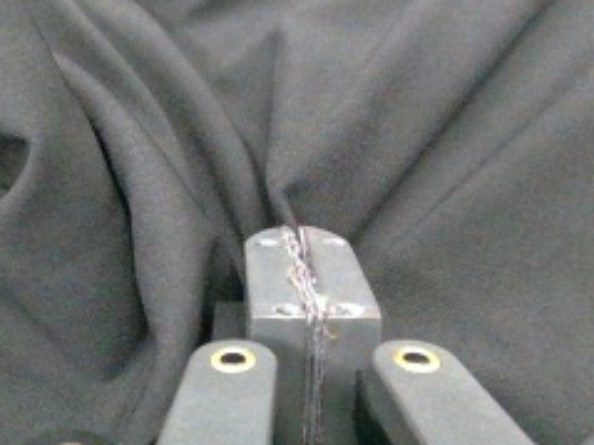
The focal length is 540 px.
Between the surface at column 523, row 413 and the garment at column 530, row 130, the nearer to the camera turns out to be the surface at column 523, row 413.
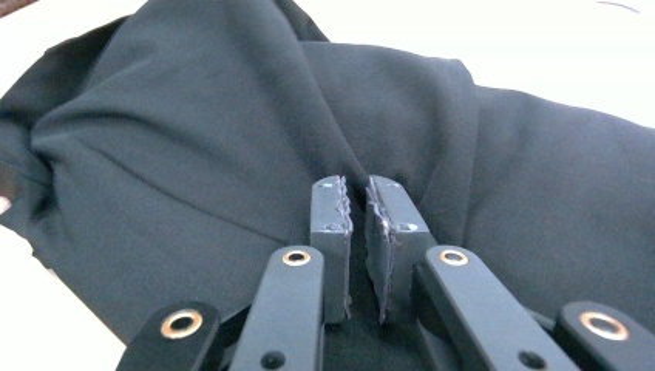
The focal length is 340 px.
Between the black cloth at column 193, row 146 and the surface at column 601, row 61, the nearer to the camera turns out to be the black cloth at column 193, row 146.
